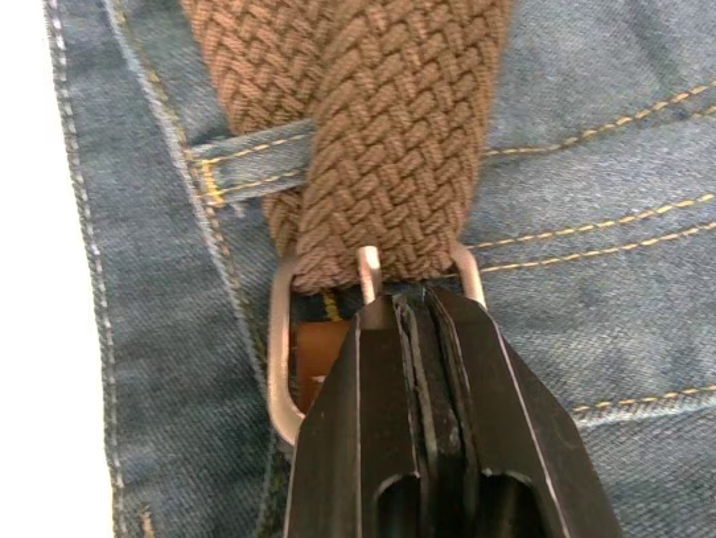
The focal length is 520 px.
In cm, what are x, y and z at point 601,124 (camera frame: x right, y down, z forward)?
(5.6, -3.3, 11.6)

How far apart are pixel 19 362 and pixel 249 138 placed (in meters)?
0.066

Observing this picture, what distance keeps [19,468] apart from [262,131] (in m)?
0.081

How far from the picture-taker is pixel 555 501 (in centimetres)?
5.3

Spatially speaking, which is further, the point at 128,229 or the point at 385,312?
the point at 128,229

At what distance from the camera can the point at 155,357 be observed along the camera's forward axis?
0.344 feet

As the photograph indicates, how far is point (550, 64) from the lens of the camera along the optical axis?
4.71 inches

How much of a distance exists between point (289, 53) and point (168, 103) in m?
0.030

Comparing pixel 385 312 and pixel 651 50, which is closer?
pixel 385 312

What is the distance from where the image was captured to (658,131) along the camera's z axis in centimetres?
11.3

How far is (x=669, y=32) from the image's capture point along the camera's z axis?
12.0 cm

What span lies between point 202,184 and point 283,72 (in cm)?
2.8

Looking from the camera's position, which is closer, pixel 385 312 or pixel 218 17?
pixel 385 312

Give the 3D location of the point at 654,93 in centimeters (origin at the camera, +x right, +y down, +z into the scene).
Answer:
(7.0, -4.2, 11.9)

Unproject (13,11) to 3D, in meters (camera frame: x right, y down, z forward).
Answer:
(-0.080, -0.060, 0.124)

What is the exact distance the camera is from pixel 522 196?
0.358 ft

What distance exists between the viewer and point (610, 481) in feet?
0.308

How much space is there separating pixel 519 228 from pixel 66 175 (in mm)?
99

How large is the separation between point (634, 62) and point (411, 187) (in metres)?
0.072

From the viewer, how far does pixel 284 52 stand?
0.342ft

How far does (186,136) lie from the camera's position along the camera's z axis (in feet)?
0.365
